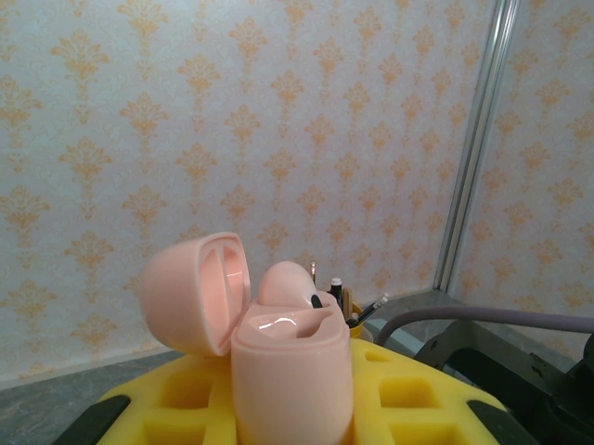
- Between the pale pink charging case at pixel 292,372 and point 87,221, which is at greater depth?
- Point 87,221 sits farther back.
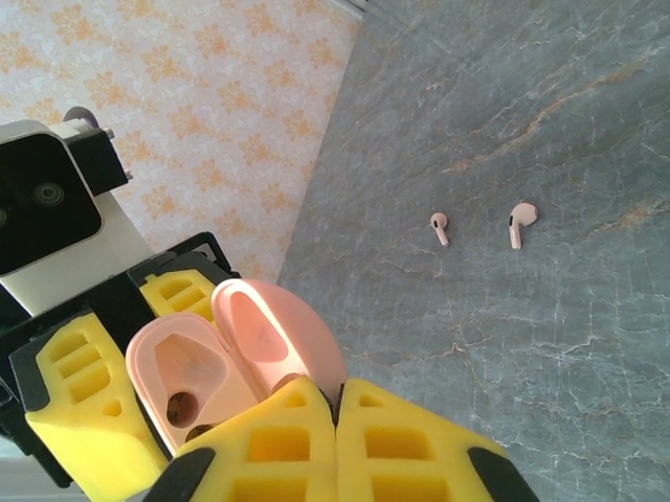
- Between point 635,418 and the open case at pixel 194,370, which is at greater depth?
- Point 635,418 sits farther back.
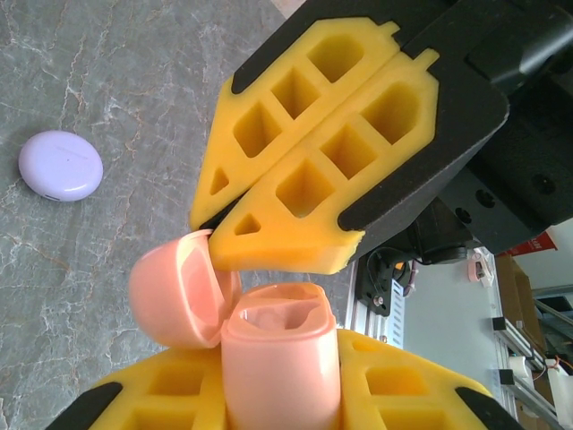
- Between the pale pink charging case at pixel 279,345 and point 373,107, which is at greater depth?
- Point 373,107 sits farther back.
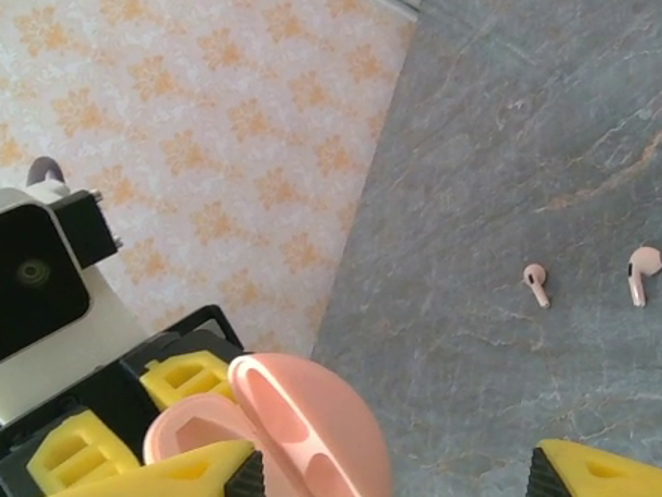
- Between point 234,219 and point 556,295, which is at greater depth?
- Point 234,219 sits farther back.
